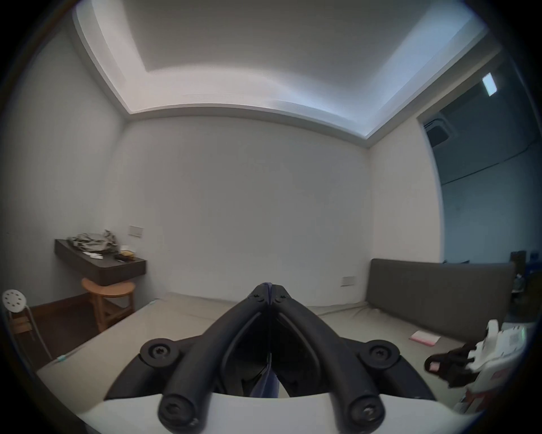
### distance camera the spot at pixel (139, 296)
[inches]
~44.3 in

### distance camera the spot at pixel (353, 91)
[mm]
~1354 mm

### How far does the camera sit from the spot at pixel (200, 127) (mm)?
~1463 mm

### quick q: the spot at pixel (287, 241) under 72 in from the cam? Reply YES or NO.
YES

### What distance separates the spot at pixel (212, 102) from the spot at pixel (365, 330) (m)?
~2.552 m

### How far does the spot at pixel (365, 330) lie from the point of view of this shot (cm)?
~84.1 cm

